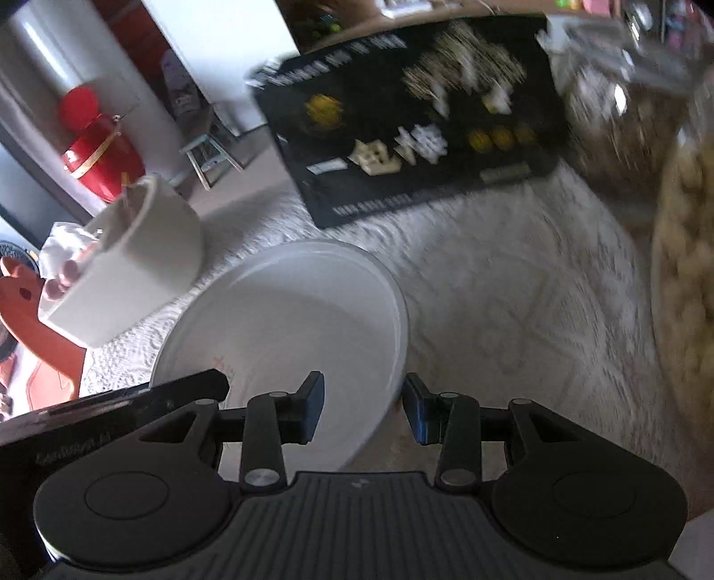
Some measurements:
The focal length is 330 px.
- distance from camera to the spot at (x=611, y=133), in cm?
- Approx. 18cm.
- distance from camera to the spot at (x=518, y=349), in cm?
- Approx. 21cm.
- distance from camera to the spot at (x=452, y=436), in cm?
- Approx. 7cm.
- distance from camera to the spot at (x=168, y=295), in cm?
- Approx. 32cm.
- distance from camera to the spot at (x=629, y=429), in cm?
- Approx. 15cm.
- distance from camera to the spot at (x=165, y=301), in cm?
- Approx. 32cm.
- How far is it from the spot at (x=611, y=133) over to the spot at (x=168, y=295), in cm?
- Approx. 45cm.
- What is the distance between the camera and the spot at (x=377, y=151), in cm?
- Approx. 25cm.
